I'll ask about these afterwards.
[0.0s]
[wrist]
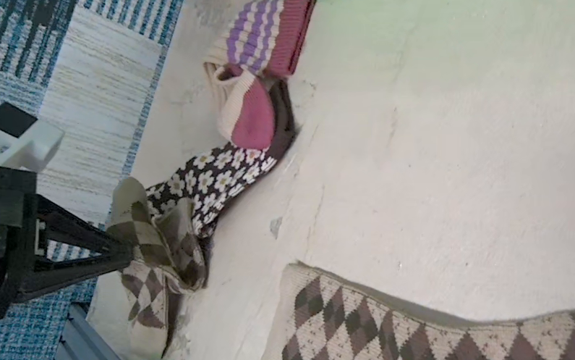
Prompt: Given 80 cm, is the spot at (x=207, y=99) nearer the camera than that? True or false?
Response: true

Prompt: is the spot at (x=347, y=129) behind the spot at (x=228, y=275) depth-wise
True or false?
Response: false

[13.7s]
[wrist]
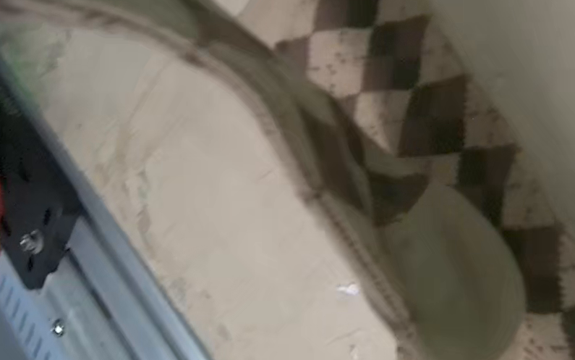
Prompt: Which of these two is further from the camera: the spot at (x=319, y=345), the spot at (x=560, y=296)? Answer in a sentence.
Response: From the camera's viewpoint, the farther of the spot at (x=319, y=345) and the spot at (x=560, y=296) is the spot at (x=319, y=345).

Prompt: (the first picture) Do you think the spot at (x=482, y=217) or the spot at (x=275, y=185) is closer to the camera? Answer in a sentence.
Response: Comparing the spot at (x=482, y=217) with the spot at (x=275, y=185), the nearer to the camera is the spot at (x=482, y=217).

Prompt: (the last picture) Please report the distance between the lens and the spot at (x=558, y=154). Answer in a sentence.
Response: The distance between the camera and the spot at (x=558, y=154) comes out to 13.4 cm.

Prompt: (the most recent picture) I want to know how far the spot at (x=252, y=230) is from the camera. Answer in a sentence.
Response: The spot at (x=252, y=230) is at a depth of 23.1 cm.

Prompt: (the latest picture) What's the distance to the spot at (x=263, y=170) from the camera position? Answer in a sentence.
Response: Along the camera's viewing axis, the spot at (x=263, y=170) is 22.4 cm out.

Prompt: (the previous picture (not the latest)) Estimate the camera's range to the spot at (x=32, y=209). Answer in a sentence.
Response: The estimated depth of the spot at (x=32, y=209) from the camera is 40.4 cm.

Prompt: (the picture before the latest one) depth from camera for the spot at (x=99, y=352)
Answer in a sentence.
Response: The scene depth at the spot at (x=99, y=352) is 66.6 cm.

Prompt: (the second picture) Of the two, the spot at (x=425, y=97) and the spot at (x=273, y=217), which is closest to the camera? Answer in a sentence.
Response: Out of the spot at (x=425, y=97) and the spot at (x=273, y=217), closest to the camera is the spot at (x=425, y=97).

